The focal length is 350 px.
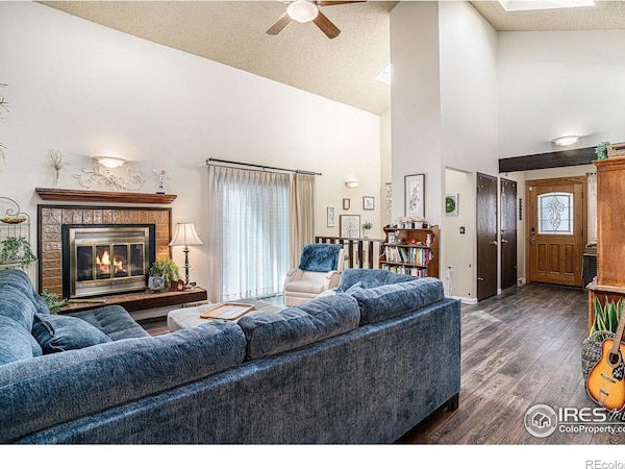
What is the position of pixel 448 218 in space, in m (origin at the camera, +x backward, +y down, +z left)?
(-5.45, -0.26, -2.16)

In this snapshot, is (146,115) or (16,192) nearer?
(16,192)

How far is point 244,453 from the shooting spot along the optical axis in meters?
1.21

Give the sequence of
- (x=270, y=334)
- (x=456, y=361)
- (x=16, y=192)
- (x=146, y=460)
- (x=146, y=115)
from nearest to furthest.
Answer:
(x=146, y=460) → (x=270, y=334) → (x=456, y=361) → (x=16, y=192) → (x=146, y=115)

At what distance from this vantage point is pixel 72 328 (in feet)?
6.02

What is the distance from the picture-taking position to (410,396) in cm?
188

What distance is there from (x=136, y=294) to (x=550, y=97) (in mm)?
6621

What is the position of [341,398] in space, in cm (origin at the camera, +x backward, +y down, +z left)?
(-154, 73, -13)

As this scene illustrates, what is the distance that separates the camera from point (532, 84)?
5.37 meters

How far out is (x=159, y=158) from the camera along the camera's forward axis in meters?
4.88

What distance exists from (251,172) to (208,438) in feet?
16.1

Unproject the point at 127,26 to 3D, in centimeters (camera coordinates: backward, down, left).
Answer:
(-449, -267, 237)

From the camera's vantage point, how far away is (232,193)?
5.55 meters

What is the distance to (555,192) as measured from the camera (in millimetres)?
6490

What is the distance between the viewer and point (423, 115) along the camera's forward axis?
15.3 feet

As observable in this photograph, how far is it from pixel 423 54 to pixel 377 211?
3.72 m

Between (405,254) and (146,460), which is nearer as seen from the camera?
(146,460)

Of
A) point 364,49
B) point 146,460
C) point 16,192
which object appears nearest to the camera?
point 146,460

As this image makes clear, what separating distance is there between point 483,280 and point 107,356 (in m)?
5.43

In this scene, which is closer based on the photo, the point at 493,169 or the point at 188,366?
the point at 188,366

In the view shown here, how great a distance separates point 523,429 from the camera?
2014mm

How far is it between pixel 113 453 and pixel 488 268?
5.62m

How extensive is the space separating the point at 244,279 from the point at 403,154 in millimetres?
3176
